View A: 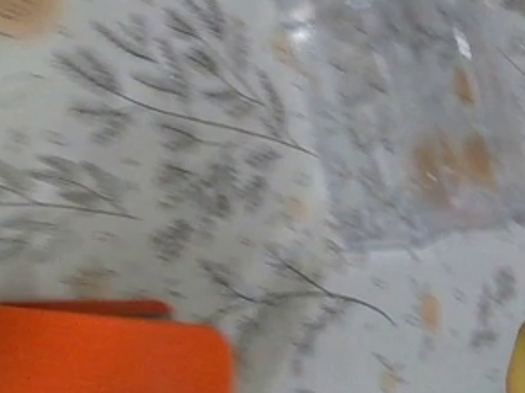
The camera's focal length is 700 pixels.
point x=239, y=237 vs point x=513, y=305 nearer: point x=239, y=237
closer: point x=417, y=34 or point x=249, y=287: point x=249, y=287
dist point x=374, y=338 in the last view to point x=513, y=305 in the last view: 11 cm
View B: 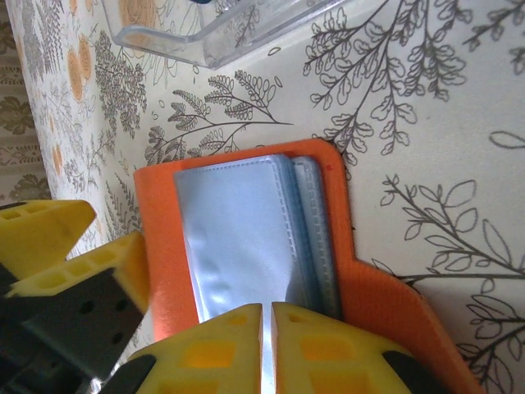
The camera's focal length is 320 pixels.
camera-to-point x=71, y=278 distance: 14 cm
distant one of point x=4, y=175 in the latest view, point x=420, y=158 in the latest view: point x=4, y=175 in the latest view
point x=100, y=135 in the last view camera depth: 23 cm
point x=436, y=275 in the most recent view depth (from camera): 6 cm
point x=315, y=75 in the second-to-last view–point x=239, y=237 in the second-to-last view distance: 8 cm
